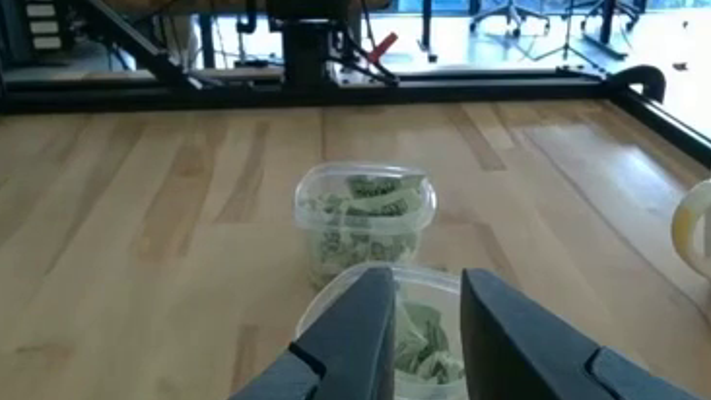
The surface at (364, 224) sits 0.373 meters from the camera.
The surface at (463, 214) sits 0.494 meters from the camera.
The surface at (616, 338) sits 0.355 meters from the camera.
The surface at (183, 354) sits 0.351 meters from the camera.
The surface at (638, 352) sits 0.345 meters from the camera.
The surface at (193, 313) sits 0.384 meters from the camera.
